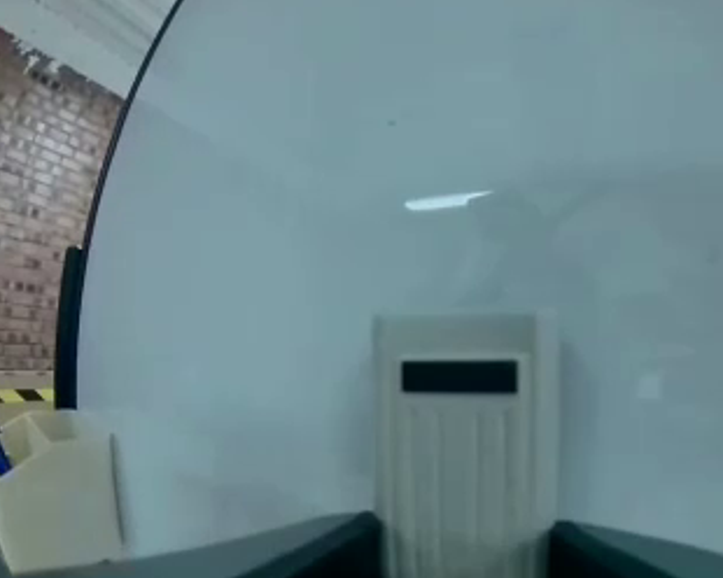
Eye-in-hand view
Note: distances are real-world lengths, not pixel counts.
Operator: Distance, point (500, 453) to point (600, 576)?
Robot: It comes to 3.8 cm.
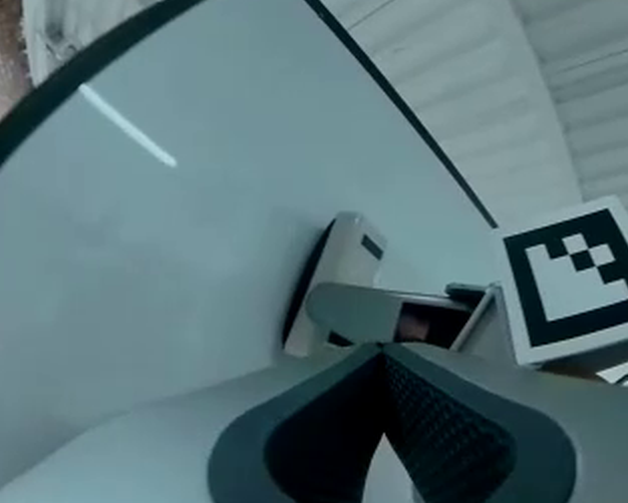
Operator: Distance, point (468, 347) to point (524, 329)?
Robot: It comes to 2.8 cm.
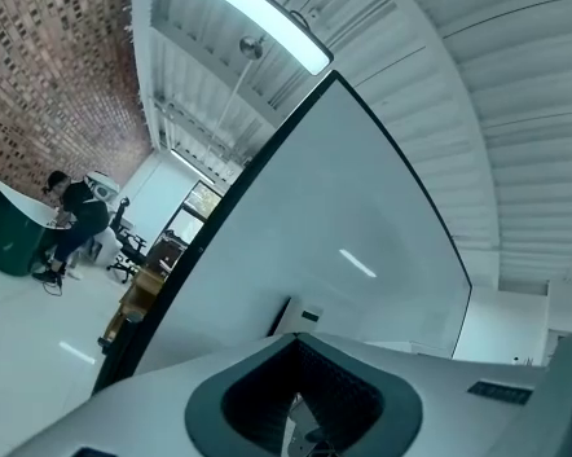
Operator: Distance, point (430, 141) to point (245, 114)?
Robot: It comes to 224.1 cm.
